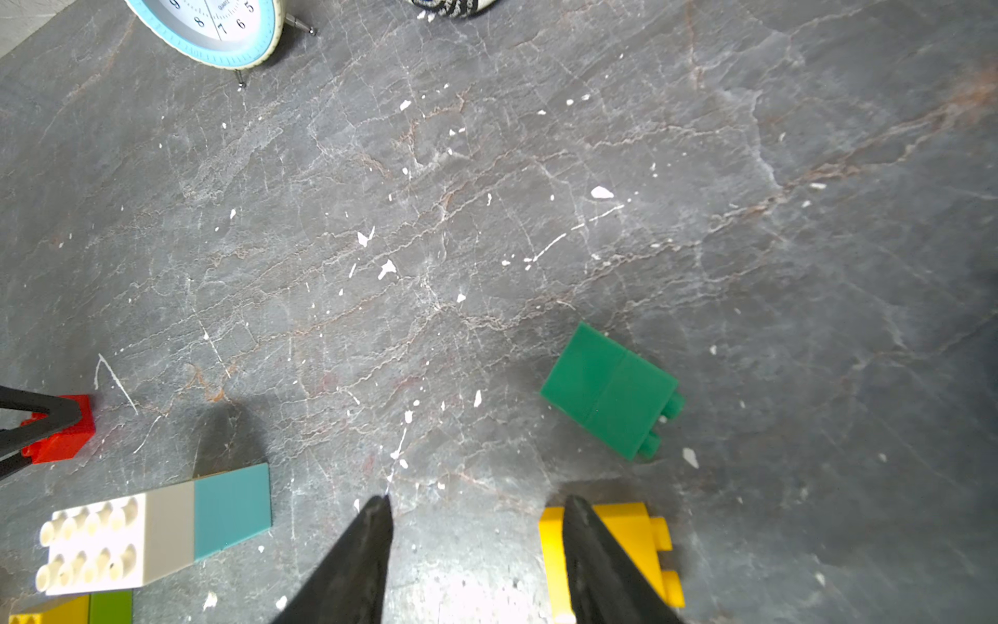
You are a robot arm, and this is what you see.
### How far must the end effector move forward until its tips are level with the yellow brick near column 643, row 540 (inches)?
Close to 0.4 inches.

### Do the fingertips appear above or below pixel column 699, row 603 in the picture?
The fingertips appear above pixel column 699, row 603 in the picture.

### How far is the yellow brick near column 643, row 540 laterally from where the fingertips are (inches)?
2.1 inches to the right to line up with the yellow brick near column 643, row 540.

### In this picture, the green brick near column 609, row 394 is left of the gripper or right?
Confirmed: right.

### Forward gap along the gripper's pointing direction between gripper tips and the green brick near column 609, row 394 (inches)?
Looks like 1.5 inches.

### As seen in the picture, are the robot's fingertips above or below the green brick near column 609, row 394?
In the picture, the robot's fingertips are below the green brick near column 609, row 394.

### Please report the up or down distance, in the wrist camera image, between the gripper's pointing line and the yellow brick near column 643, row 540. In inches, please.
Shift 1.1 inches down to line up.

